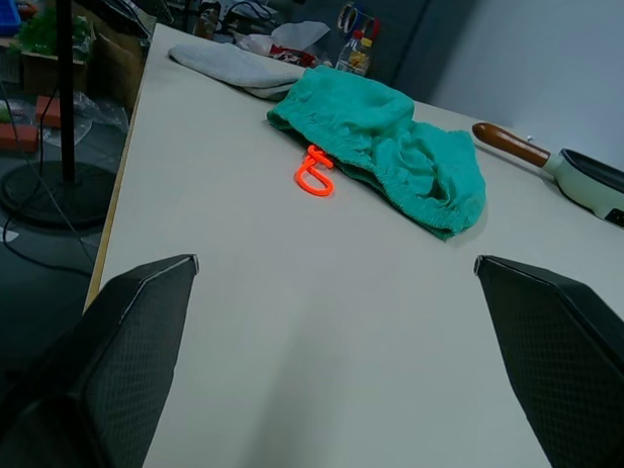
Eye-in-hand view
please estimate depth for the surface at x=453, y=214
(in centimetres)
35.2 centimetres
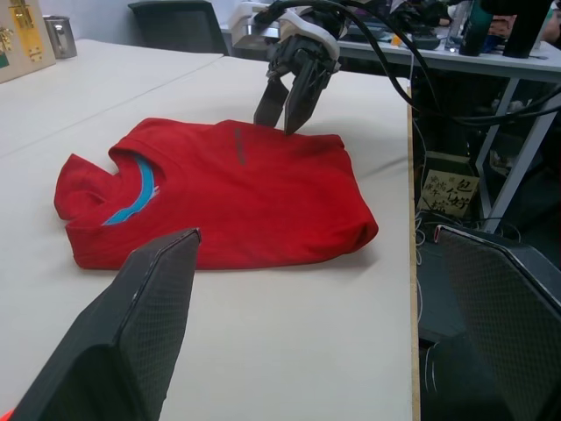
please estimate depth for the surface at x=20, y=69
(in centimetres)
52.2 centimetres
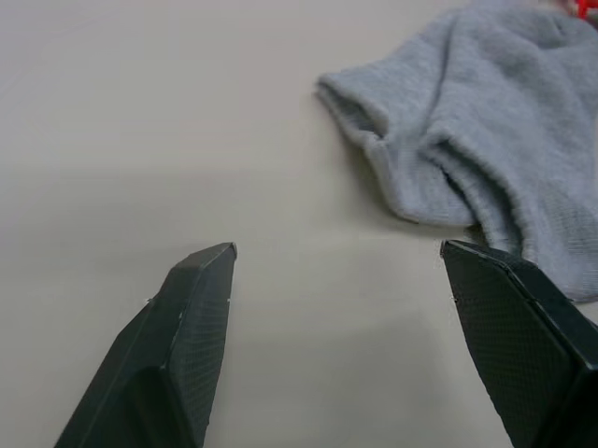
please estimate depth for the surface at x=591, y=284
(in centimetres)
13.4 centimetres
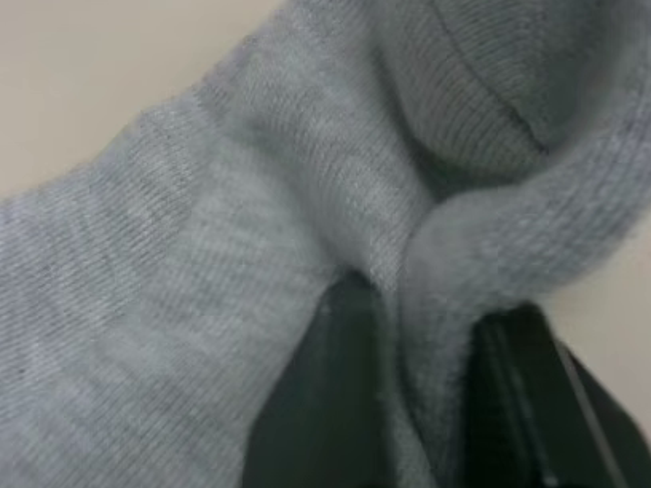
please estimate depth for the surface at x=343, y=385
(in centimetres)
6.1 centimetres
